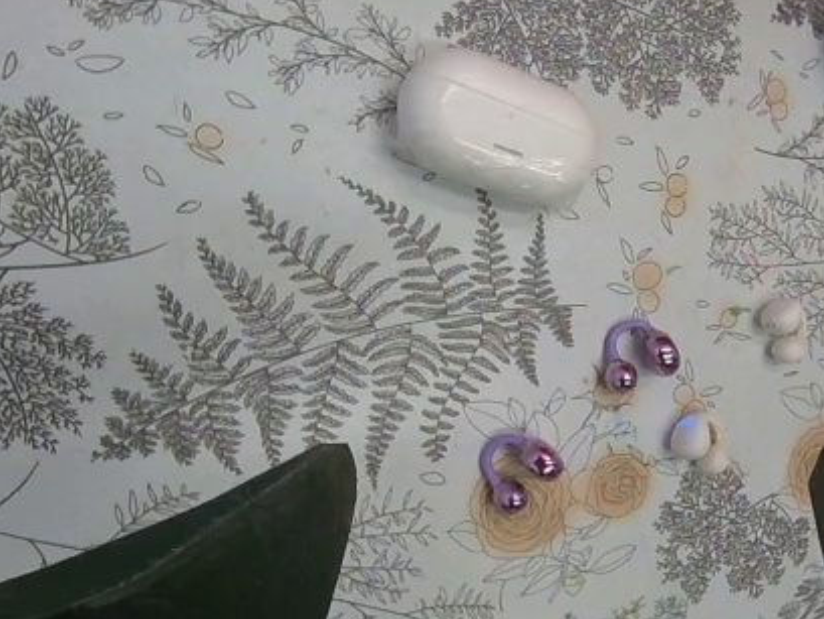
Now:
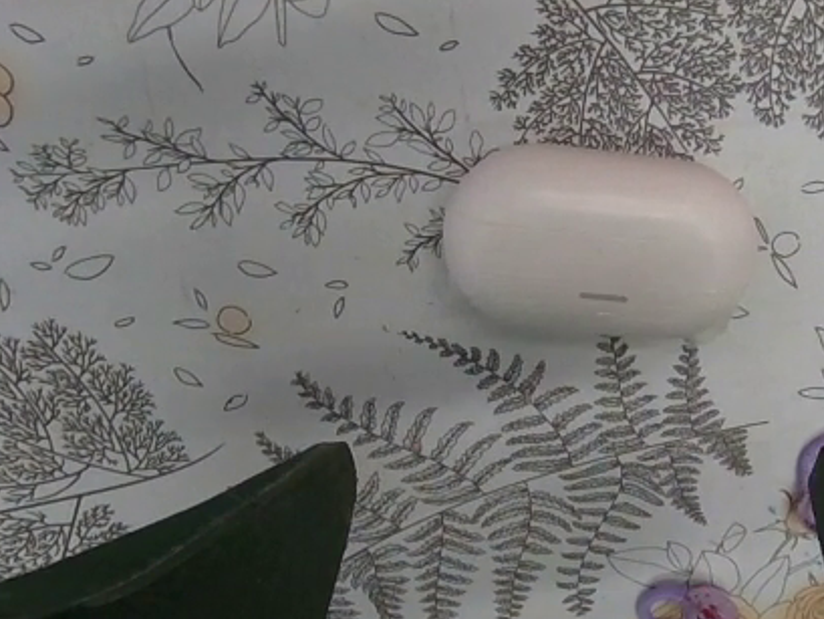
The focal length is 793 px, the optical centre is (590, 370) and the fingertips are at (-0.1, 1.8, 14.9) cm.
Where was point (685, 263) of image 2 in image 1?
[559, 143]
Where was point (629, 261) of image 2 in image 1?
[527, 131]
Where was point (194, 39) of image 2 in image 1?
out of view
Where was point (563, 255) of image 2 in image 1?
[486, 115]
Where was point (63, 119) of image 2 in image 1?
out of view
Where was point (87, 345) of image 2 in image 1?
[71, 127]
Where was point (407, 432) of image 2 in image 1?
[326, 262]
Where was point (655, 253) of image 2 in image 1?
[542, 130]
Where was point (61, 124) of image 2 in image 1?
out of view
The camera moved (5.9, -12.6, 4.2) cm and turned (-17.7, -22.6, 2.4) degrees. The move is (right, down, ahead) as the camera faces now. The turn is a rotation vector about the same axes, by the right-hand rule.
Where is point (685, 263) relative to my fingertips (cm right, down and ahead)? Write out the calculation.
In image 1: (559, 143)
Lens distortion: small
Corrected for the turn = (559, 143) rotated by (17.7, 22.6, -2.4) degrees = (891, -196)
Disparity in y = -196 - 263 = -459 px
Pixels from centre = -196 - 370 = -566 px
Depth = (focal length * move down - pixels from centre * move ahead) / disparity = (793 * (-12.6) - (-566) * 4.2) / (-459) = (-9991.8 - (-2377.2)) / (-459) = -7614.6 / (-459) = 16.6 cm
Right of the camera = (x - centre x) * depth / focal length = (685 - 590) * 16.6 / 793 = 2.0 cm
Down from the camera = (y - centre y) * depth / focal length = (263 - 370) * 16.6 / 793 = -2.2 cm
From the fingertips = (right, down, depth) - fingertips = (2.0, -2.2, 16.6) - (-0.1, 1.8, 14.9) = (2.1, -4.0, 1.7) cm
Between the fingers? no
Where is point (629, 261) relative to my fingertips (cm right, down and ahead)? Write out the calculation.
In image 1: (527, 131)
Lens distortion: small
Corrected for the turn = (527, 131) rotated by (17.7, 22.6, -2.4) degrees = (849, -203)
Disparity in y = -203 - 261 = -464 px
Pixels from centre = -203 - 370 = -573 px
Depth = (focal length * move down - pixels from centre * move ahead) / disparity = (793 * (-12.6) - (-573) * 4.2) / (-464) = (-9991.8 - (-2406.6)) / (-464) = -7585.2 / (-464) = 16.3 cm
Right of the camera = (x - centre x) * depth / focal length = (629 - 590) * 16.3 / 793 = 0.8 cm
Down from the camera = (y - centre y) * depth / focal length = (261 - 370) * 16.3 / 793 = -2.2 cm
From the fingertips = (right, down, depth) - fingertips = (0.8, -2.2, 16.3) - (-0.1, 1.8, 14.9) = (0.9, -4.0, 1.4) cm
Between the fingers? no
